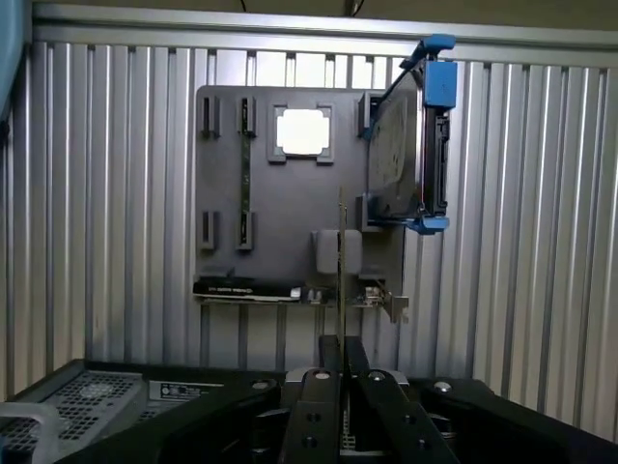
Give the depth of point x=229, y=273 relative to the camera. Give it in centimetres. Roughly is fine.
36 centimeters
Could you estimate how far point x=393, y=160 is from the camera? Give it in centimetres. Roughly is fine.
28 centimeters
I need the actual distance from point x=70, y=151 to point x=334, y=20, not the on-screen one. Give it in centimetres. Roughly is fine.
30 centimeters
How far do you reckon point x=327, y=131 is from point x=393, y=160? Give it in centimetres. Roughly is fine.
10 centimeters
